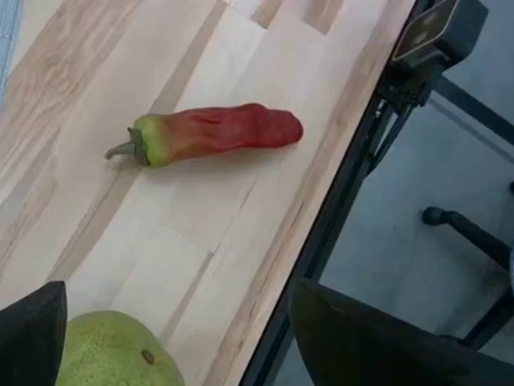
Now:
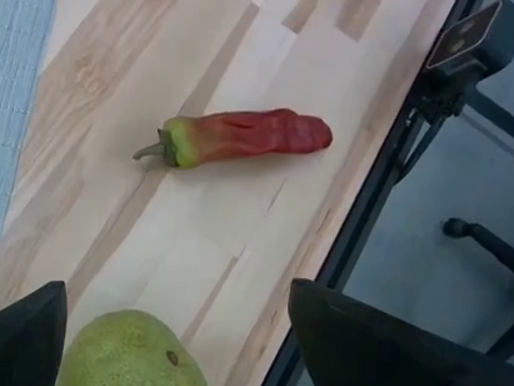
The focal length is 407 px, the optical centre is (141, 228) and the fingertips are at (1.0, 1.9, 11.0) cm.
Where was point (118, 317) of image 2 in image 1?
[93, 318]
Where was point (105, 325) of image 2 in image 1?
[79, 326]
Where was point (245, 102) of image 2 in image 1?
[215, 98]
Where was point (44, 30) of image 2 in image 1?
[10, 31]
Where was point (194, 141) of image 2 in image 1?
[165, 138]
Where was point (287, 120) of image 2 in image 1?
[257, 115]
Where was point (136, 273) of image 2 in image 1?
[112, 274]
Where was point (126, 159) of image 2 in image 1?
[98, 159]
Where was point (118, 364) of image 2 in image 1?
[91, 365]
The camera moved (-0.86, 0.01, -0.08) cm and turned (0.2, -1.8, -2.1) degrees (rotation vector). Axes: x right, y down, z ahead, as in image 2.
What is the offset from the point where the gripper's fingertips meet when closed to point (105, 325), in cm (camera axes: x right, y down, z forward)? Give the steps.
Match in image 1: (79, 326)
Lens distortion: small
Corrected for the turn = (79, 326) rotated by (-0.2, 1.8, 2.1) degrees = (88, 325)
Parallax in x = 88 - 105 = -17 px
Pixels from centre = 88 - 141 = -53 px
Depth = (focal length * move right - pixels from centre * move ahead) / parallax = (407 * (-0.86) - (-53) * (-0.08)) / (-17) = (-350.02 - 4.24) / (-17) = -354.26 / (-17) = 20.8 cm
Right of the camera = (x - centre x) * depth / focal length = (105 - 141) * 20.8 / 407 = -1.8 cm
Down from the camera = (y - centre y) * depth / focal length = (325 - 228) * 20.8 / 407 = 5.0 cm
Offset = (right, down, depth) - fingertips = (-1.8, 5.0, 20.8) - (1.0, 1.9, 11.0) = (-2.8, 3.1, 9.8) cm
Between the fingers? no
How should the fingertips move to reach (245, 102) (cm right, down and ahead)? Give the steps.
Match in image 1: (215, 98)
Lens distortion: small
Corrected for the turn = (215, 98) rotated by (-0.2, 1.8, 2.1) degrees = (233, 102)
Parallax in x = 233 - 245 = -12 px
Pixels from centre = 233 - 141 = 92 px
Depth = (focal length * move right - pixels from centre * move ahead) / parallax = (407 * (-0.86) - 92 * (-0.08)) / (-12) = (-350.02 - (-7.36)) / (-12) = -342.66 / (-12) = 28.6 cm
Right of the camera = (x - centre x) * depth / focal length = (245 - 141) * 28.6 / 407 = 7.3 cm
Down from the camera = (y - centre y) * depth / focal length = (102 - 228) * 28.6 / 407 = -8.9 cm
Offset = (right, down, depth) - fingertips = (7.3, -8.9, 28.6) - (1.0, 1.9, 11.0) = (6.3, -10.8, 17.6) cm
Between the fingers? no
